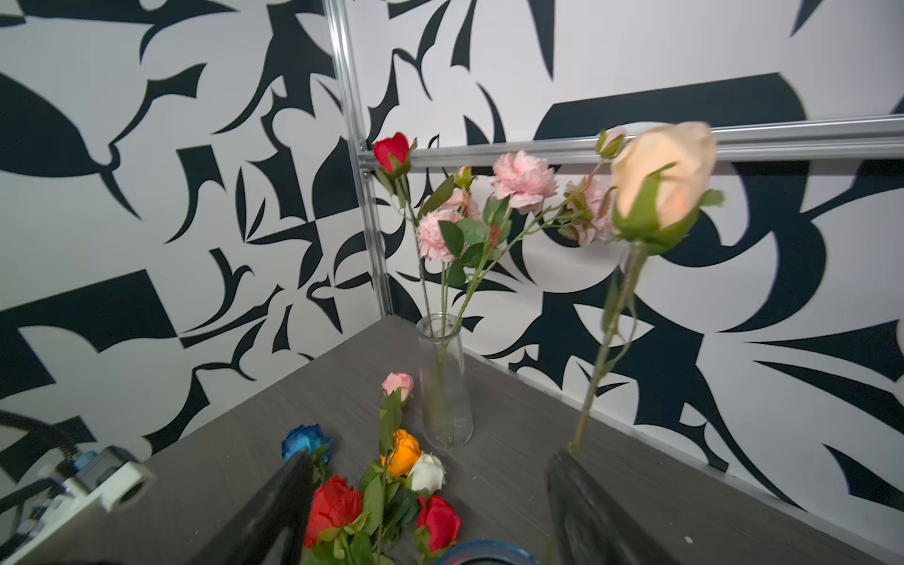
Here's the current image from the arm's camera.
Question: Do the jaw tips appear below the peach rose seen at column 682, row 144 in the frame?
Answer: Yes

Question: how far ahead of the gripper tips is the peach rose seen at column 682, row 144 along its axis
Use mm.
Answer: Approximately 97 millimeters

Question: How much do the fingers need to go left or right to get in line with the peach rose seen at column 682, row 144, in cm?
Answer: 11.9 centimeters right

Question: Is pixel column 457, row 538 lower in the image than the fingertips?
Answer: Yes

